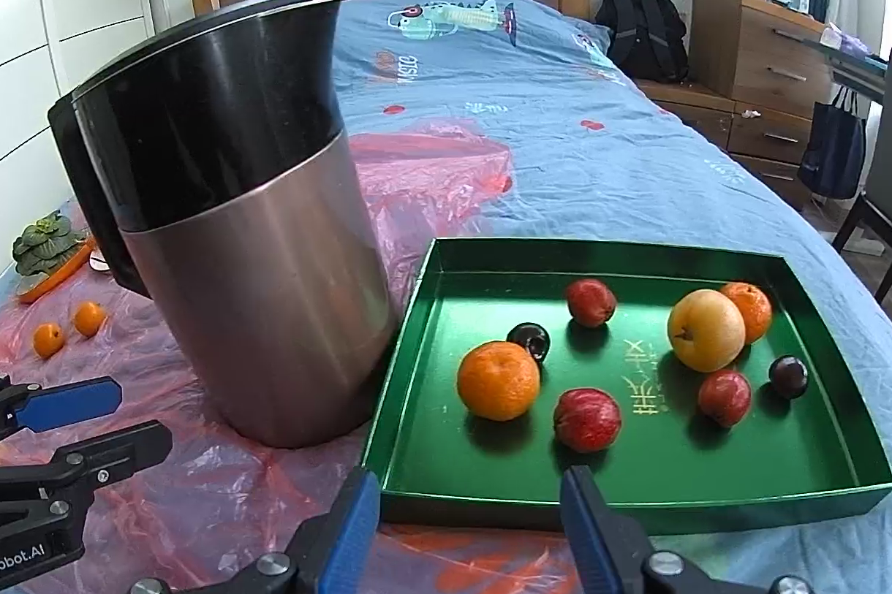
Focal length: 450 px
If you counted objects on each side of the photo's vertical midline, which side's count, left or right, would leave out the red apple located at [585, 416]?
left

For someone being photographed and looking back at this camera, is the red apple on their right or left?
left

